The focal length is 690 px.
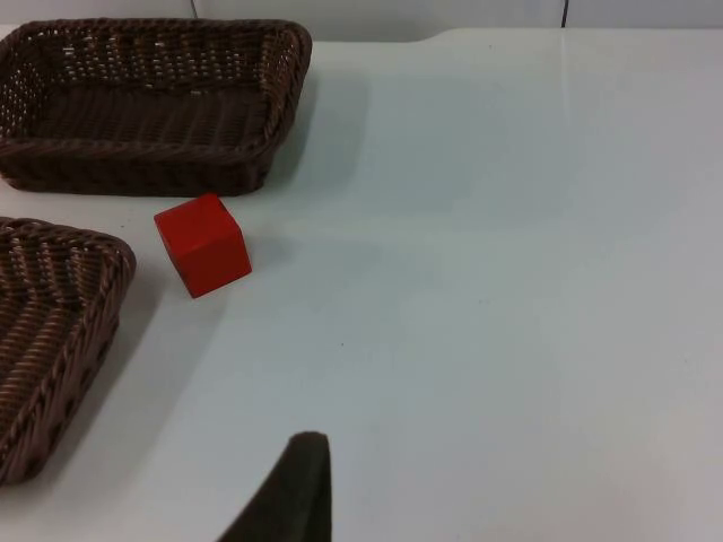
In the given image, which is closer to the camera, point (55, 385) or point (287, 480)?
point (287, 480)

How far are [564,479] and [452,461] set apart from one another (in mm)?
65

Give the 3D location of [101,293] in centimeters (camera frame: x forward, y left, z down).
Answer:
(43.7, 16.3, 0.2)

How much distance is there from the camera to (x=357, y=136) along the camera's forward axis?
0.63 metres

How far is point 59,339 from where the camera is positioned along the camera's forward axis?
481 mm

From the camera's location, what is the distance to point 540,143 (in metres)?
0.60

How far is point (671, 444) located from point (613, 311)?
103 millimetres

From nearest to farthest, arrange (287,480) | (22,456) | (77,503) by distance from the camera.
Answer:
(287,480) → (22,456) → (77,503)

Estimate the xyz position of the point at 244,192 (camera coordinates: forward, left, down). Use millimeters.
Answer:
(580, 97, -82)

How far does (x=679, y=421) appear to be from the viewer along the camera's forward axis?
16.64 inches

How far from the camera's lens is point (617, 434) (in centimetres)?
42.0

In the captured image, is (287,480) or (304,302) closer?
(287,480)

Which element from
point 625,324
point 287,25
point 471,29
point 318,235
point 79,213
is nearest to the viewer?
point 625,324

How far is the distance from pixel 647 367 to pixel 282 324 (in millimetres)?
247

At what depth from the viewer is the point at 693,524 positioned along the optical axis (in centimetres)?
38.2

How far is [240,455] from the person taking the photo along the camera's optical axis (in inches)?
16.85

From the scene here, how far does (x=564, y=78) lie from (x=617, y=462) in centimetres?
39.9

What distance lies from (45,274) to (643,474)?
0.41m

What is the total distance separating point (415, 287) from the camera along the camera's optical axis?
0.51 m

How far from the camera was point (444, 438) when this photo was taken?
425 millimetres

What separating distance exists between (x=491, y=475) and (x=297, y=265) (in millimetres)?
217

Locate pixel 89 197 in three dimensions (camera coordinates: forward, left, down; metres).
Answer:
(0.597, 0.233, -0.080)

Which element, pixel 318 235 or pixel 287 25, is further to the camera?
pixel 287 25
